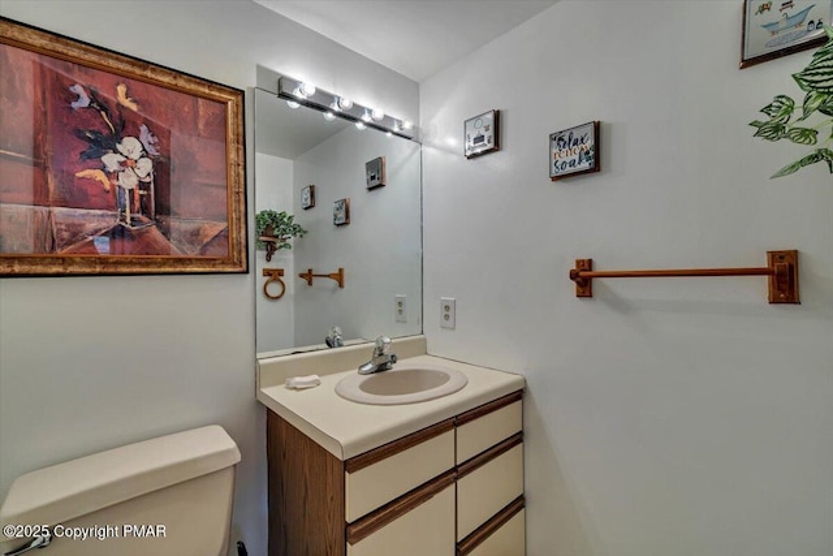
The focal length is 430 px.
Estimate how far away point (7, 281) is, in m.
0.98
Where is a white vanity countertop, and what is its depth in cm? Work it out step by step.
Position in the image: (370, 419)
Endpoints: (263, 404), (521, 388)
Apparent size = sqrt((521 - 263)^2 + (404 - 388)^2) = 258 px
Physical size ≈ 67.9 cm
Depth = focal length * physical size / apparent size = 430 * 67.9 / 258 = 113.2 cm
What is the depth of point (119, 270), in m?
1.10
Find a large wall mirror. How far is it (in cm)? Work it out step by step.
Position in the image: (331, 242)
Endpoints: (320, 112), (349, 344)
Apparent size = sqrt((349 - 320)^2 + (344 - 112)^2) = 234 px
Physical size ≈ 85.4 cm
Depth = focal length * physical size / apparent size = 430 * 85.4 / 234 = 156.9 cm
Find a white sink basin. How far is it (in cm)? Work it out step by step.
Position in the image: (401, 386)
Endpoints: (336, 391), (467, 379)
Apparent size = sqrt((467 - 336)^2 + (391 - 379)^2) = 132 px
Physical size ≈ 45.4 cm
Depth = focal length * physical size / apparent size = 430 * 45.4 / 132 = 147.9 cm
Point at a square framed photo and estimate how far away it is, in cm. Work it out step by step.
Position in the image: (574, 151)
Endpoints: (549, 177), (599, 125)
Apparent size = sqrt((599 - 549)^2 + (177 - 125)^2) = 72 px
Physical size ≈ 21.6 cm
Depth = focal length * physical size / apparent size = 430 * 21.6 / 72 = 129.0 cm
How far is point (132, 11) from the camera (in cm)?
112.9
